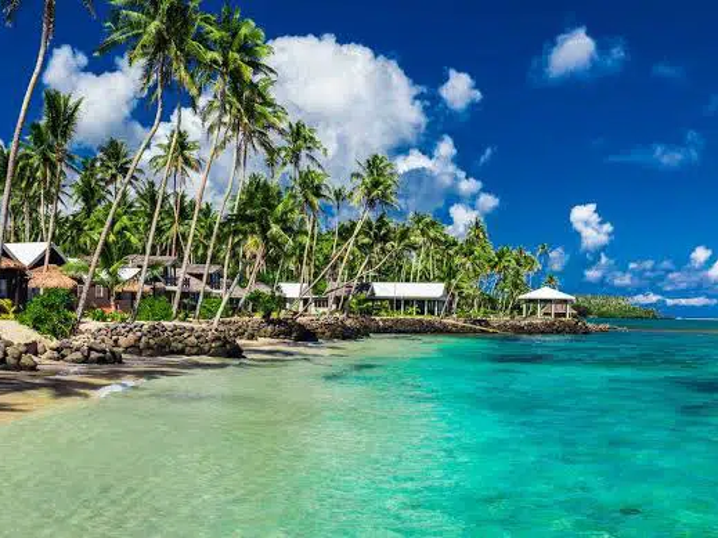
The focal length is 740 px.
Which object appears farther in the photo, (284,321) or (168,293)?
(168,293)

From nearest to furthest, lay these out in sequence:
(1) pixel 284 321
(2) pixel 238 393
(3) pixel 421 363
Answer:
(2) pixel 238 393 < (3) pixel 421 363 < (1) pixel 284 321

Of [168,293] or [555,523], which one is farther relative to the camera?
[168,293]

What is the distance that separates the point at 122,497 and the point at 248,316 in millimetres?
48402

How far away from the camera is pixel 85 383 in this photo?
821 inches

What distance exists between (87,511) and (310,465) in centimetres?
431

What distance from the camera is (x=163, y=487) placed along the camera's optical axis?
10862 millimetres

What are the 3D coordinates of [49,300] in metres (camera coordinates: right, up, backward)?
(-12.21, -1.26, -29.18)

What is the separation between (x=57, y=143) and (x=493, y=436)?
141 feet

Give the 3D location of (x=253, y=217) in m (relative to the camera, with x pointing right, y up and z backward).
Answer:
(-6.68, 3.25, -47.05)

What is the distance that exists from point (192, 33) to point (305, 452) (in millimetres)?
26685

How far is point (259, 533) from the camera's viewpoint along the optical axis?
9.06 m

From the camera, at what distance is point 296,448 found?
14.2 metres

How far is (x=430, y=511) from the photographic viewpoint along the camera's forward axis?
1051 cm

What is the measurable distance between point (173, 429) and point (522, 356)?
108 feet

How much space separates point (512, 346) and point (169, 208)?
121ft

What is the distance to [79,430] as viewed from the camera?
14.6 m

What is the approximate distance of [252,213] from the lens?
1884 inches

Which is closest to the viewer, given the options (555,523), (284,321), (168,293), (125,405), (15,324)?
(555,523)

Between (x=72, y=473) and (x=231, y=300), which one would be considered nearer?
(x=72, y=473)

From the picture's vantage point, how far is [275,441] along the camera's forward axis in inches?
578

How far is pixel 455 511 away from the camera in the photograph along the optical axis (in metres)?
10.6

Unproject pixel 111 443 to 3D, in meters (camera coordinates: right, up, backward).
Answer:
(-4.56, -3.21, -13.64)
